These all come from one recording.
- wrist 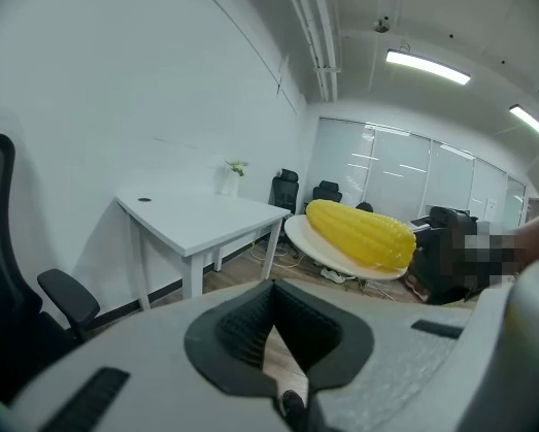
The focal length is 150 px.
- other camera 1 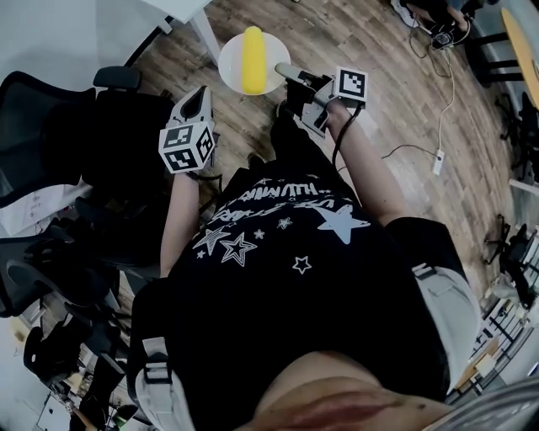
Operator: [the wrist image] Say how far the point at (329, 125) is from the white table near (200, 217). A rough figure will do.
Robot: Just about 3.1 m.
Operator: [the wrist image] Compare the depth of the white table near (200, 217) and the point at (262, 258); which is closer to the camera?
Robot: It's the white table near (200, 217).
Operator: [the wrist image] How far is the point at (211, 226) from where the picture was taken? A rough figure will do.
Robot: Approximately 0.6 m.
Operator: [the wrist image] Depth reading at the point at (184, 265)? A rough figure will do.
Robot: Its depth is about 0.5 m.
